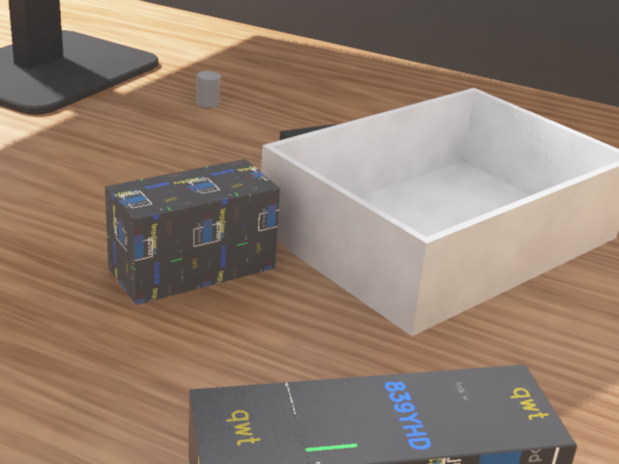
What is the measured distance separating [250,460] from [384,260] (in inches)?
10.06

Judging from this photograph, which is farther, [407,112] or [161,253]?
[407,112]

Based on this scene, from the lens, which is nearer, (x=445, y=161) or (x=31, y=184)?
(x=31, y=184)

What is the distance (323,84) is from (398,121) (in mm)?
281

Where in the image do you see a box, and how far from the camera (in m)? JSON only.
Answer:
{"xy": [191, 229], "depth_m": 0.676}

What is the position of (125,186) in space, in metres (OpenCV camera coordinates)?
(-0.137, -0.034, 0.686)

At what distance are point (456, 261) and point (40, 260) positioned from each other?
32.4cm

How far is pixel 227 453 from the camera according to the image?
17.84 inches

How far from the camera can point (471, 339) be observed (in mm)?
675

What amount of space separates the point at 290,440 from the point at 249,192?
0.872 ft

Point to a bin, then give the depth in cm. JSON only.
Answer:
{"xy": [436, 191], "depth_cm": 87.3}

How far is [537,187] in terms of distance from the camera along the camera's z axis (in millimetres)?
872

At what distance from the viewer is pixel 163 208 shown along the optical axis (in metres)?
0.661

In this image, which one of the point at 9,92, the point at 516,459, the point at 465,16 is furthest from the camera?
the point at 465,16

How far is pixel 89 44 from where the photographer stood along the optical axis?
3.736 feet

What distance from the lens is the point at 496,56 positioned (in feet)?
4.283

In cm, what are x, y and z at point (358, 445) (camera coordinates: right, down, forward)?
(2.5, 10.8, 46.5)

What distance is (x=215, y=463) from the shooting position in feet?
1.466

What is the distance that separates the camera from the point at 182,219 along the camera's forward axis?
2.190 feet
